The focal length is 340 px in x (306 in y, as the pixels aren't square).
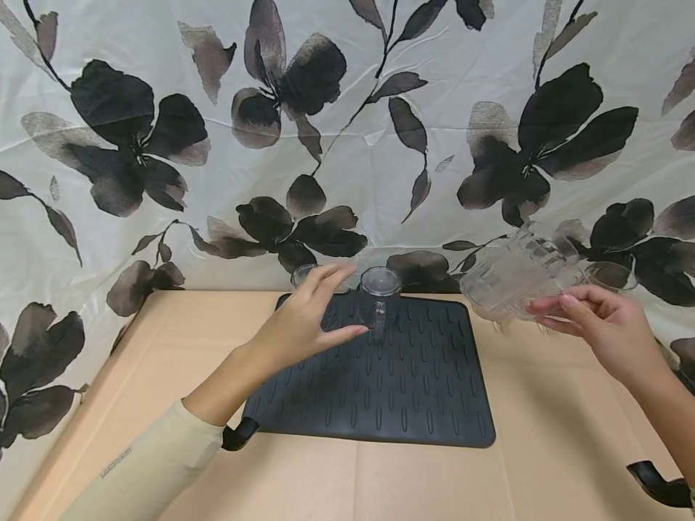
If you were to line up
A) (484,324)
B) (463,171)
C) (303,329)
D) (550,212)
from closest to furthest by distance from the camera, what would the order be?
(303,329) < (463,171) < (550,212) < (484,324)

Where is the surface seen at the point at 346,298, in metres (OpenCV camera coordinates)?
(-0.001, 0.091, 0.720)

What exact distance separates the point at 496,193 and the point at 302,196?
313 millimetres

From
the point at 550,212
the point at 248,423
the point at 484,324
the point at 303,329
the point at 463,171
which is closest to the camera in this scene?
the point at 303,329

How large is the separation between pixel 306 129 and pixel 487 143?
0.830 feet

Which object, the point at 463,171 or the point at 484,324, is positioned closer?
the point at 463,171

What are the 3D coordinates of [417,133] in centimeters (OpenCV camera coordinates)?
(10.0, -20.2, 48.2)

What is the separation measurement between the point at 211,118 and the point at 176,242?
0.296 meters

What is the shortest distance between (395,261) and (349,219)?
0.487 feet

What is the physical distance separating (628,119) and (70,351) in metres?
0.866

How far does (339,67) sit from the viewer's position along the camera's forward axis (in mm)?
394

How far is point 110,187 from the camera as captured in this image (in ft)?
1.687

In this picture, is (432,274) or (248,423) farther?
(432,274)

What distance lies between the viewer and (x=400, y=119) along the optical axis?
0.464 m

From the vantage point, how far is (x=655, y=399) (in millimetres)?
337

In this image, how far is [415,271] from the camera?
27.63 inches

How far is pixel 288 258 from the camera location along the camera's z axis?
68.6cm

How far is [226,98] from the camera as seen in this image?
45.8 cm

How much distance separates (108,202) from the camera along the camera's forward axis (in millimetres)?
522

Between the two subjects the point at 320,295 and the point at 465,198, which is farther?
the point at 465,198

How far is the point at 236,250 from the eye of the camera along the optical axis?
65.2 centimetres

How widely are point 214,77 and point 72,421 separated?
2.088ft

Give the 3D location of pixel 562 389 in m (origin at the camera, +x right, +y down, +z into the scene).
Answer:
(0.369, 0.247, 0.578)
